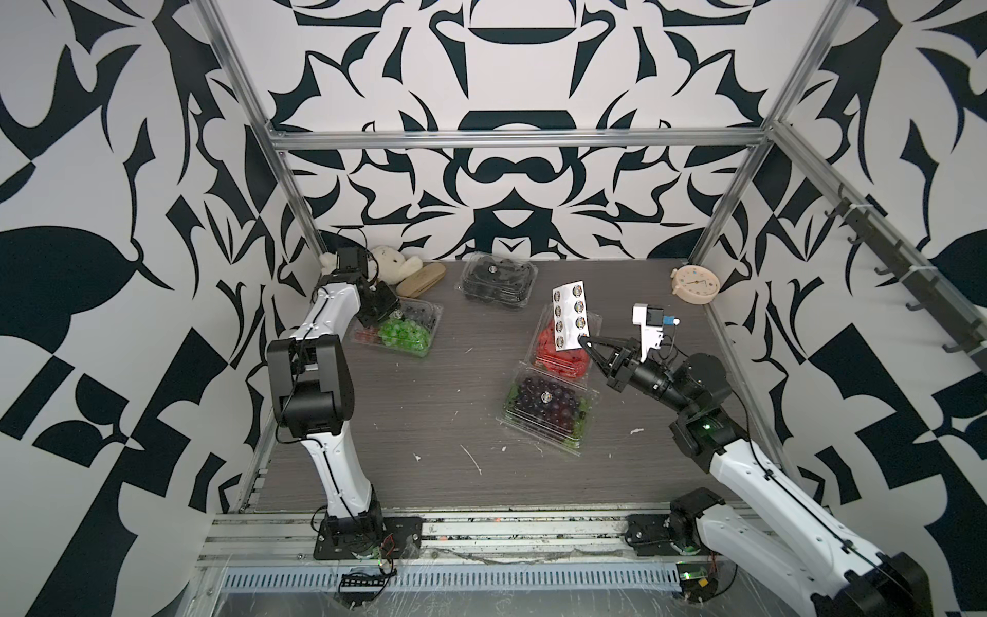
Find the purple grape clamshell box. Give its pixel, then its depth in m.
(558, 412), 0.842 m
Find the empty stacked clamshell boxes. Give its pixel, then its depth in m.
(488, 274), 1.090 m
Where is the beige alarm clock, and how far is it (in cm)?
(692, 284), 113.9 cm
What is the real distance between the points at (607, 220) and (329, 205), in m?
0.81
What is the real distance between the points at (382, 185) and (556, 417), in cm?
75.7
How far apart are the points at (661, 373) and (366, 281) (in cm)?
56.1
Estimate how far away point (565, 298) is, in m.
0.72
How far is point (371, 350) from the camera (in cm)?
101.0
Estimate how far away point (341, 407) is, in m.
0.53
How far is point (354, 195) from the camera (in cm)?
108.4
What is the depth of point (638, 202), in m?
1.12
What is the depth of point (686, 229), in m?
1.18
